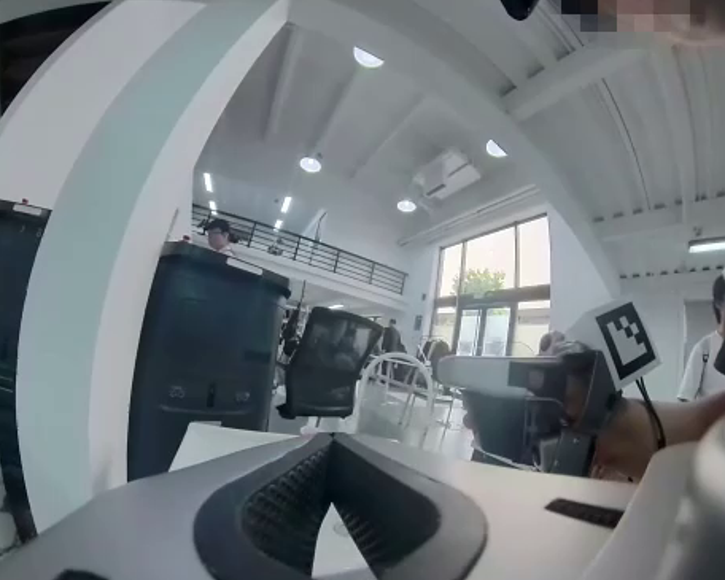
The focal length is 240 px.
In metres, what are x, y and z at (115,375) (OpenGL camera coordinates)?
(-0.569, -0.191, -0.361)

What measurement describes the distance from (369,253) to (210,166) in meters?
4.849

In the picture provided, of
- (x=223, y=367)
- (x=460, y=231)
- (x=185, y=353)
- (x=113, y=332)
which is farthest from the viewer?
(x=460, y=231)

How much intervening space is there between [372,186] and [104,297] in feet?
21.426

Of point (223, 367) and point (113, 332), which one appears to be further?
point (223, 367)

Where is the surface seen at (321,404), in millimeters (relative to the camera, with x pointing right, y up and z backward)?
(-207, -614, -1181)

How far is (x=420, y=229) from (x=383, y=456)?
23.366ft

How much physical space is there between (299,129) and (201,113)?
18.149ft

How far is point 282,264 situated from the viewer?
17.833ft

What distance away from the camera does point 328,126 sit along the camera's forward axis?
4757mm

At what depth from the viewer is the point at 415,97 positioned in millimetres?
4033

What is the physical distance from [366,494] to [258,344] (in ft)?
2.784

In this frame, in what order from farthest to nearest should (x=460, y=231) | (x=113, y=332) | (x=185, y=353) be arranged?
(x=460, y=231) → (x=185, y=353) → (x=113, y=332)

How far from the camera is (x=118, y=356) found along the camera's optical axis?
0.374 metres

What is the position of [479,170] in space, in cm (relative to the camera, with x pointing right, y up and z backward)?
(272.8, 275.8, -515.0)

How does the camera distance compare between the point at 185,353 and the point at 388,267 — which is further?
the point at 388,267

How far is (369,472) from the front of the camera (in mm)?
74

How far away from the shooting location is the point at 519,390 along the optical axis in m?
0.165

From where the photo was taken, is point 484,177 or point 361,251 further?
point 361,251

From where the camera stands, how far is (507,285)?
198.82 inches

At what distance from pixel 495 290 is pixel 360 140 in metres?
4.534

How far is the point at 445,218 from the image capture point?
6.049 m

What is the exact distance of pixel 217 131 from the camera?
4.582m
